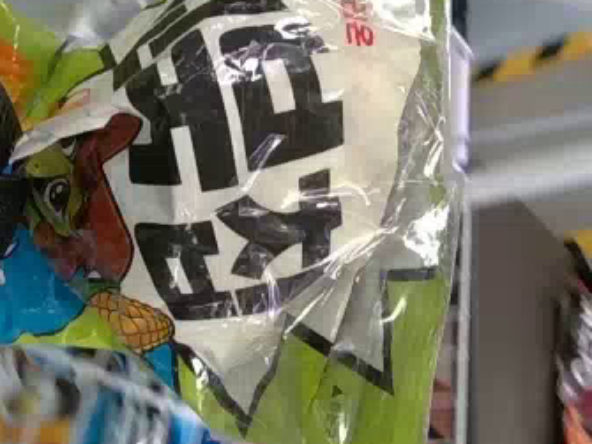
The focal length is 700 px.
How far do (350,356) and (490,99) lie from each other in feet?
6.27

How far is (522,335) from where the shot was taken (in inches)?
46.73

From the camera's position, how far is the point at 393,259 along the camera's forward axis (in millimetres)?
183

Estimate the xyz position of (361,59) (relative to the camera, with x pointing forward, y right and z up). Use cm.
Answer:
(17.1, 1.6, 4.0)

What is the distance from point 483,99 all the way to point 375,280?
1.92m

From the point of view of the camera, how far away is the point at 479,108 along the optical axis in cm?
199.0

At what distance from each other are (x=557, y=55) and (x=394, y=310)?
6.246 ft

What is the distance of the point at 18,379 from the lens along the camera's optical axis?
444 millimetres

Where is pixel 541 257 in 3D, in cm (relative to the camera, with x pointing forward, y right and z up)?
(133.0, 45.7, -6.4)

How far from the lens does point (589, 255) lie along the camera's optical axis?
1523 millimetres

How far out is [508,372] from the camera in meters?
1.12

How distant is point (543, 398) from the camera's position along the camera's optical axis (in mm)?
1184

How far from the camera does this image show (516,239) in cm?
126.3

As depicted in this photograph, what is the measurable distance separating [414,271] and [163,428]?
269 millimetres

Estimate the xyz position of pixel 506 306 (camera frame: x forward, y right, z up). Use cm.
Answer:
(116.7, 34.2, -13.7)

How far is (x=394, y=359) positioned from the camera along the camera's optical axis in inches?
7.19

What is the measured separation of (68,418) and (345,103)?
0.33 meters
